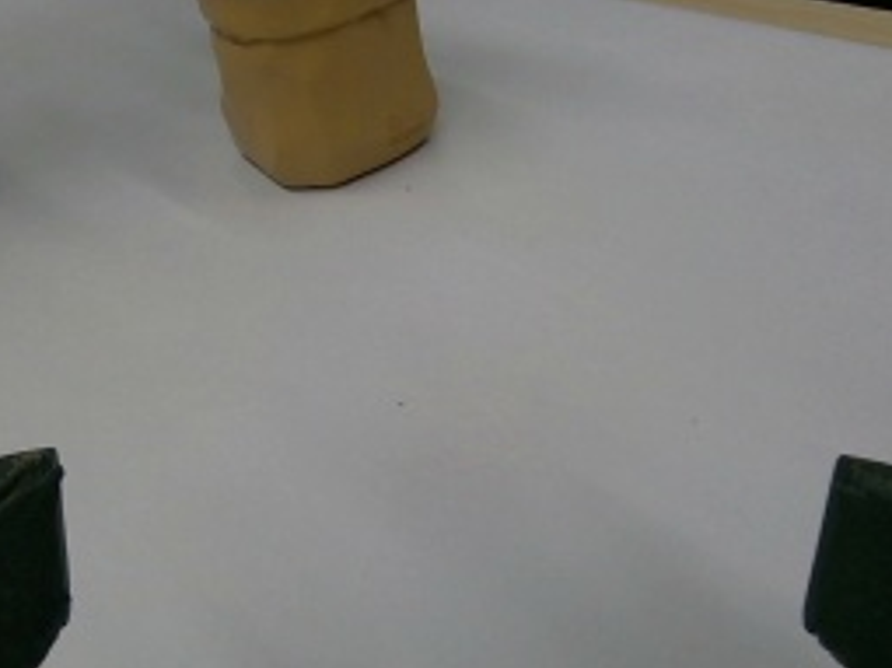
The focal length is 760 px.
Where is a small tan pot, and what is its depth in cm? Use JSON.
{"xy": [327, 78], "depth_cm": 26.4}
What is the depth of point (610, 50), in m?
0.347
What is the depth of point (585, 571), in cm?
17.3
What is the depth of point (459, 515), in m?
0.188
